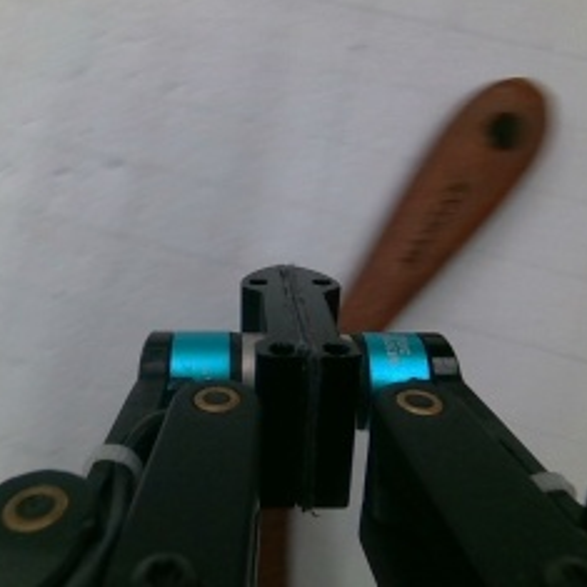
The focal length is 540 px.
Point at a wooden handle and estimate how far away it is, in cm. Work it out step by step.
Pixel: (488, 143)
Edges: (408, 184), (470, 231)
Apparent span = sqrt((470 - 408)^2 + (231 - 184)^2) = 78 px
Physical span ≈ 1.9 cm
Depth = focal length * physical span / apparent span = 540 * 1.9 / 78 = 13.2 cm
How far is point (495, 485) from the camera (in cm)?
5.5
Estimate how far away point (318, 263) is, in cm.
14.1
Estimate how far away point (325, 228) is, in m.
0.142
